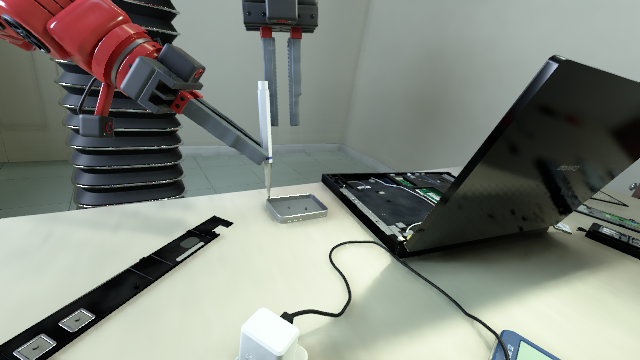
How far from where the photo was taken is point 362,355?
9.74 inches

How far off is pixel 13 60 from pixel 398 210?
8.399ft

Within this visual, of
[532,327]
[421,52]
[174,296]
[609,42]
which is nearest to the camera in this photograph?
[174,296]

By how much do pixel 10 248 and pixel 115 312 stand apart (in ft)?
0.517

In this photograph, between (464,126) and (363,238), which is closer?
(363,238)

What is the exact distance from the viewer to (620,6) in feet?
4.973

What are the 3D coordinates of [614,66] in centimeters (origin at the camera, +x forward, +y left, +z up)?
(155.4, -162.9, 62.8)

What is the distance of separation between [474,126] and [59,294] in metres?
2.479

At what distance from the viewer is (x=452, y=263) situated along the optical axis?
0.398 m

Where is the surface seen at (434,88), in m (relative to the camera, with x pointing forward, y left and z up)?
(2.449, -0.998, 0.798)

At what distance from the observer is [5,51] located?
5.688 ft

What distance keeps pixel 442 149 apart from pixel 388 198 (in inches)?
84.89

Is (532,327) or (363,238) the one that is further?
(363,238)

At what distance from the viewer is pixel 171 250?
32.7cm

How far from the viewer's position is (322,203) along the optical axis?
47.7 cm

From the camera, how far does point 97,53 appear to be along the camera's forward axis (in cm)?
26.0

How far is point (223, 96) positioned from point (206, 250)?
2.467 m

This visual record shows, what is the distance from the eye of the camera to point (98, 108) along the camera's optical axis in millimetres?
295

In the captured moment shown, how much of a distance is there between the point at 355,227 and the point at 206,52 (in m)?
2.409

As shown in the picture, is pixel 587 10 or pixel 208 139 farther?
pixel 208 139

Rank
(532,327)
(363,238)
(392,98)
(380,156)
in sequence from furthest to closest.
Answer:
(380,156)
(392,98)
(363,238)
(532,327)

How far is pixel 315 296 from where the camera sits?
301 millimetres

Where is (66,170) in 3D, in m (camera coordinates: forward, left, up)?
(1.981, 1.788, 0.067)
